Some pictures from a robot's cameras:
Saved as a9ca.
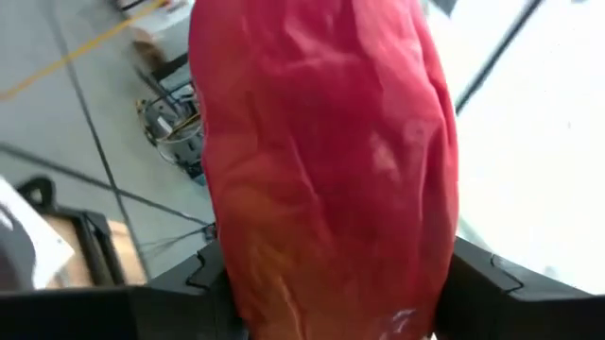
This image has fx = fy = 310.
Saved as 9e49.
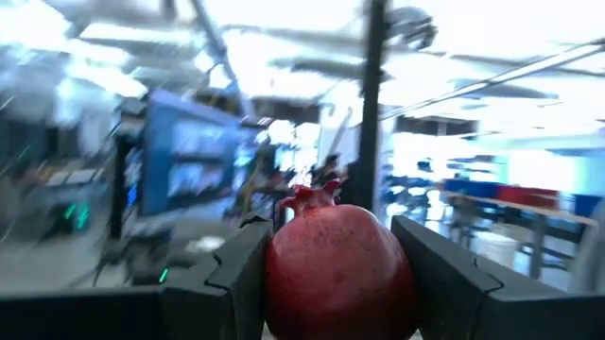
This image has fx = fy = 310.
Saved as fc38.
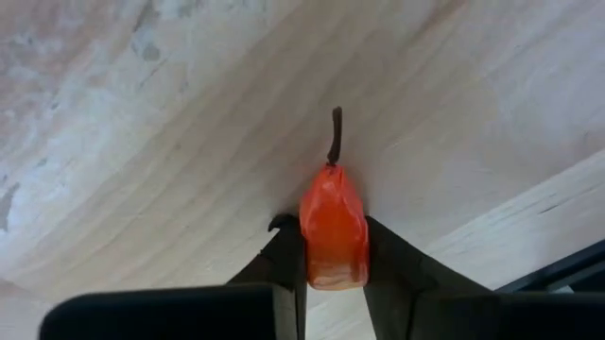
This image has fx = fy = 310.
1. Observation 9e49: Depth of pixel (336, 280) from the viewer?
Approx. 8 cm.
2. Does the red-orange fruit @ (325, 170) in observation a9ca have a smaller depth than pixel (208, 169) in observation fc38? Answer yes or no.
Yes.
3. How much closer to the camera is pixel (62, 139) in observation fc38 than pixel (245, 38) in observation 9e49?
392 cm.
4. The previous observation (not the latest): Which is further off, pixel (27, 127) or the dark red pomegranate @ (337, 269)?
Pixel (27, 127).
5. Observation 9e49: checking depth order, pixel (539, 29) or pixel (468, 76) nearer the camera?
Pixel (539, 29).
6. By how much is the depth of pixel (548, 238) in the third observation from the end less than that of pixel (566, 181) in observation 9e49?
83 cm.
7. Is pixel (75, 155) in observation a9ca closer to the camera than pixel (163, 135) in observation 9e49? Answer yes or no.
No.
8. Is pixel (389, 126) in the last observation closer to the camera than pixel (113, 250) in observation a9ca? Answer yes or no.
Yes.
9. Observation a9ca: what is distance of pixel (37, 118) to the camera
Approx. 224 cm.
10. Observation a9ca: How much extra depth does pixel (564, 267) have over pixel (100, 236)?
Approx. 241 cm.
